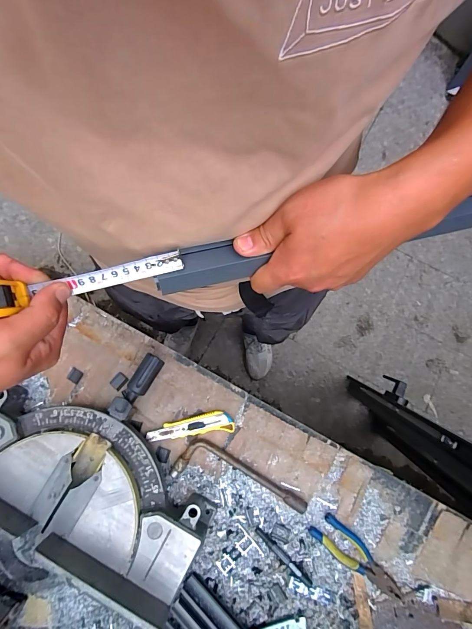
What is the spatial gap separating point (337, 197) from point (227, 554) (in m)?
0.654

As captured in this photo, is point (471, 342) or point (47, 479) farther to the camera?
point (471, 342)

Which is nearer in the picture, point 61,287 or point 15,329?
point 15,329

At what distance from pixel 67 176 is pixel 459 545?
0.855m

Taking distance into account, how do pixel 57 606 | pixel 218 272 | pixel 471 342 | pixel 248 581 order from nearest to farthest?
1. pixel 218 272
2. pixel 57 606
3. pixel 248 581
4. pixel 471 342

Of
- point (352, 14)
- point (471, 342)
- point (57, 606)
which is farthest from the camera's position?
point (471, 342)

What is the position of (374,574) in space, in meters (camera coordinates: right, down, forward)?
(0.255, 0.480, 0.639)

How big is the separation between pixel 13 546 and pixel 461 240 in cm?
181.9

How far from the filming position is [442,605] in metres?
0.633

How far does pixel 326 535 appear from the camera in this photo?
2.134 feet

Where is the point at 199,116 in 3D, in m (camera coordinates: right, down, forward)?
(-0.023, -0.127, 0.222)

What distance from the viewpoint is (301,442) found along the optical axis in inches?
26.61

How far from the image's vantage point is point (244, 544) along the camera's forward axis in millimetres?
642

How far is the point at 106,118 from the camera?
0.220 metres

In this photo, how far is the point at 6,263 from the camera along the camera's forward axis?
0.954 ft

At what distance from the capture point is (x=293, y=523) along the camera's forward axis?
0.655 metres

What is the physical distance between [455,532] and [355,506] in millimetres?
186

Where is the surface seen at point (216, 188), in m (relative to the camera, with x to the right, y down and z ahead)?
(-0.015, -0.098, 0.269)

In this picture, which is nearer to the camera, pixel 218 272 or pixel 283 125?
pixel 283 125

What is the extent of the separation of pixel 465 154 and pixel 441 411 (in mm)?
1391

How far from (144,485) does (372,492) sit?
0.426 metres

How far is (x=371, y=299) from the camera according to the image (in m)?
1.469

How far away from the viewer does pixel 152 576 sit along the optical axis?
0.559 meters
